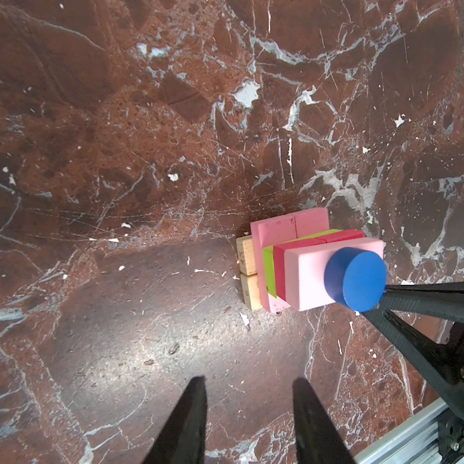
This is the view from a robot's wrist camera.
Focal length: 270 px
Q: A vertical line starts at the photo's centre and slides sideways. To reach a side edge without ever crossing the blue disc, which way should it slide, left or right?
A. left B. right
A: A.
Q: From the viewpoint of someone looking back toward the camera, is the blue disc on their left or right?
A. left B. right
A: A.
